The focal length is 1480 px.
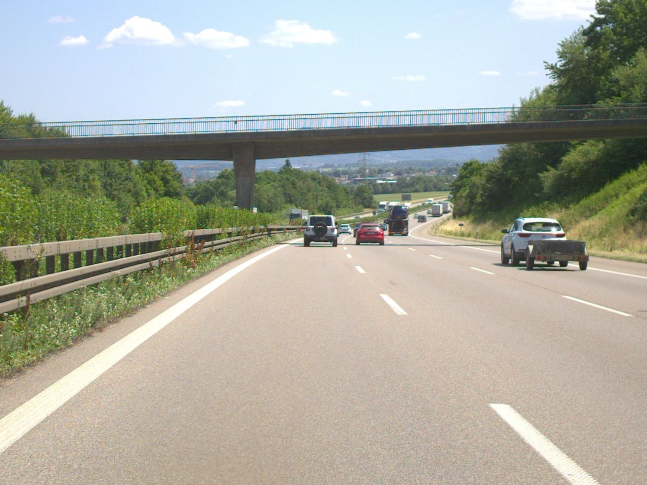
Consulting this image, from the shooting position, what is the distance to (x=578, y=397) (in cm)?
1248

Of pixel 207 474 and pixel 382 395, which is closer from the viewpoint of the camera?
pixel 207 474

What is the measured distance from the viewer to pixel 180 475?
856 centimetres

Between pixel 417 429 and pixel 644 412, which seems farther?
pixel 644 412

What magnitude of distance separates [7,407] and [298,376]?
330 cm

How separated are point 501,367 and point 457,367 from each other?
439 mm

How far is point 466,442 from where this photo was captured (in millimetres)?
9928

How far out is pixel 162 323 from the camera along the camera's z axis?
66.0ft

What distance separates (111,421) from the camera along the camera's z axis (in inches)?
424

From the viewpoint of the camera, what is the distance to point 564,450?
9.67 meters

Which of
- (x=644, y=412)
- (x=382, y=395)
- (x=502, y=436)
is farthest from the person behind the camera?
(x=382, y=395)

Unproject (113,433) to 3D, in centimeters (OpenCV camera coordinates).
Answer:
(-145, 130, 1019)

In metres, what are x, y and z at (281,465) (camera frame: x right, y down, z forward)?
(-0.26, 1.35, 9.00)

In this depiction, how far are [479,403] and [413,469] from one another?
3.21m

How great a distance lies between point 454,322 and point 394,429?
1055 cm

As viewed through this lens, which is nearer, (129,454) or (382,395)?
(129,454)

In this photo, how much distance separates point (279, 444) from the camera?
9721 mm

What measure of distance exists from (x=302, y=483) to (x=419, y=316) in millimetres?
14066

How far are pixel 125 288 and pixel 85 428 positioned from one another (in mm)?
14193

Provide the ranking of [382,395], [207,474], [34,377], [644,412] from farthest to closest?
[34,377]
[382,395]
[644,412]
[207,474]

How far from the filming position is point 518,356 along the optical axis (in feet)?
53.0

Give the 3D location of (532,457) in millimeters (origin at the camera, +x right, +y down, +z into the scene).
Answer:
(1311, 1343, 9348)

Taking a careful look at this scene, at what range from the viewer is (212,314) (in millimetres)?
22117
